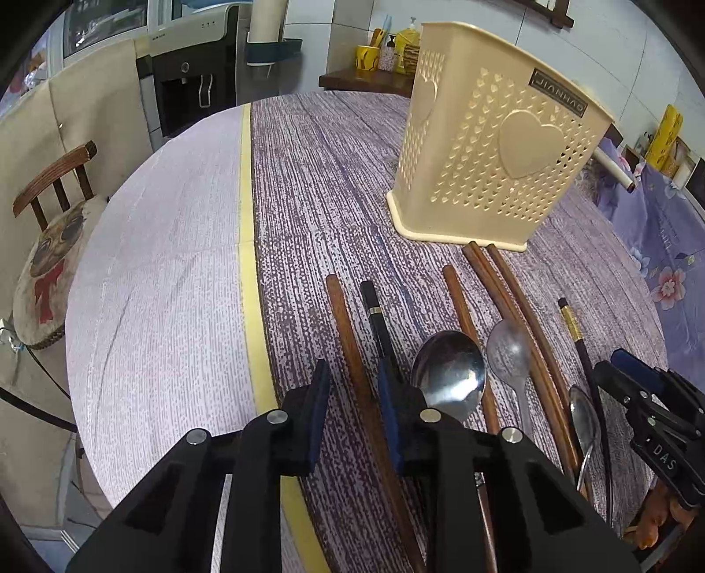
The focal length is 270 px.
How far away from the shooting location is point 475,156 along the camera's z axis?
5.38 inches

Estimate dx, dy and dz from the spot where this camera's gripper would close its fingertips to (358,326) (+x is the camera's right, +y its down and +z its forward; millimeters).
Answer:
(3, -18, 18)

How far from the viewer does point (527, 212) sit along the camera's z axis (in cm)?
17.5

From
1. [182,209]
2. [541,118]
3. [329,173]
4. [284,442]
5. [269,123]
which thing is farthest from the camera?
[269,123]

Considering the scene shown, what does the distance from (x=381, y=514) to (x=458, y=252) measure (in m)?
0.180

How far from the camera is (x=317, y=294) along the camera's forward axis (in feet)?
0.515

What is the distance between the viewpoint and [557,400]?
0.129 m

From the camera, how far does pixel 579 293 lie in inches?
7.76

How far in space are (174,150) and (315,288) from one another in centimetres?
27.7

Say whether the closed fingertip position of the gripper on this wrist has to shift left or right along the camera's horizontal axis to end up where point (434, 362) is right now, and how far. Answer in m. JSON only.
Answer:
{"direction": "right", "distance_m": 0.038}

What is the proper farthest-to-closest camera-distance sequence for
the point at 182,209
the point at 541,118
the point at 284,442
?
the point at 182,209 → the point at 541,118 → the point at 284,442

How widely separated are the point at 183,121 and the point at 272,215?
2.580ft

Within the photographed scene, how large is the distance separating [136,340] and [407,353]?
0.523 ft

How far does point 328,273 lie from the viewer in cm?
16.7

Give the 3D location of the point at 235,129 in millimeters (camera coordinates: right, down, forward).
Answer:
(-152, -213, 275)

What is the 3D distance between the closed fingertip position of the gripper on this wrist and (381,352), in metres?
0.018

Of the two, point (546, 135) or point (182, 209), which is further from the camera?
point (182, 209)

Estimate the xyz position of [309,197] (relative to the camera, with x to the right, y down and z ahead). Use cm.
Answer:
(-3.6, -8.1, 20.8)

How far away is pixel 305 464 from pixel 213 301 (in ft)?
0.374

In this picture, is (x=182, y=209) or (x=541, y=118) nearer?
(x=541, y=118)

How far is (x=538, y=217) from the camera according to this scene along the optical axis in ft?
0.589

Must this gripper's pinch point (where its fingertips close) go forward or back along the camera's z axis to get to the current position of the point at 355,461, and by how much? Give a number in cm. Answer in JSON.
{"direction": "back", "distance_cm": 2.3}

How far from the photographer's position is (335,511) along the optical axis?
3.64 inches

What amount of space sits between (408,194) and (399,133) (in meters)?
0.208

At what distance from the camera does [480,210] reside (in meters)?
0.175

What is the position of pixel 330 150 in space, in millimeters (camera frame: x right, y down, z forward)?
(-25, -156, 260)

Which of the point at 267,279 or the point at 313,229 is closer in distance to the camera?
the point at 267,279
